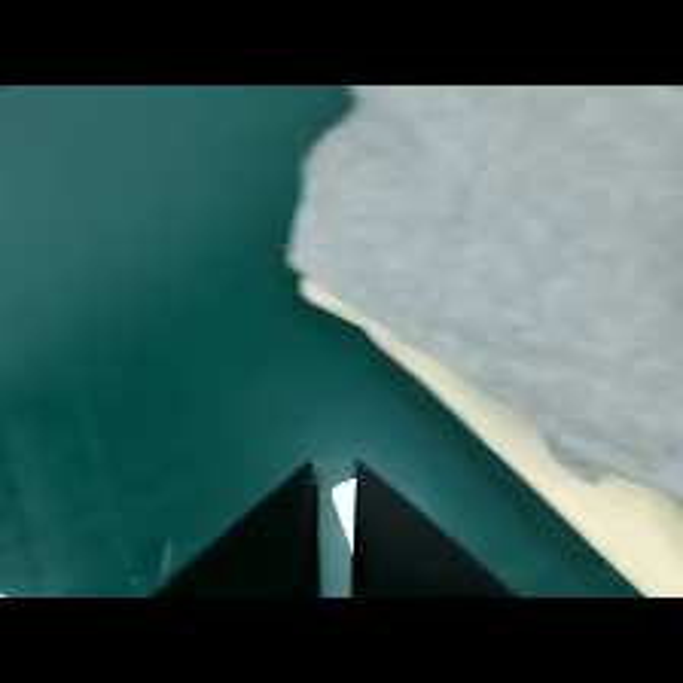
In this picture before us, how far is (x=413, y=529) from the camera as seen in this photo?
0.127 meters

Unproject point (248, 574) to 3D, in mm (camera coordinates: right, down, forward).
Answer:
(-8, 31, 110)

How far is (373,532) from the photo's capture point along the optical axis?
0.130 m

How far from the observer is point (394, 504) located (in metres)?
0.139

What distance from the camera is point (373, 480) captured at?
15.4cm

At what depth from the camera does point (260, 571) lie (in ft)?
0.365

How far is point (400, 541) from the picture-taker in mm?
121

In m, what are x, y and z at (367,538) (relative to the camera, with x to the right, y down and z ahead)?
(0.014, 0.031, 0.134)

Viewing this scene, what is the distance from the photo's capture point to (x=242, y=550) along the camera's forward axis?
0.120 metres

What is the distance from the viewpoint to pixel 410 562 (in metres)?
0.113

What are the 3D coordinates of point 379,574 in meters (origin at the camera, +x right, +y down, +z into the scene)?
(0.015, 0.035, 0.124)

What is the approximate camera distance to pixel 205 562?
0.382 feet
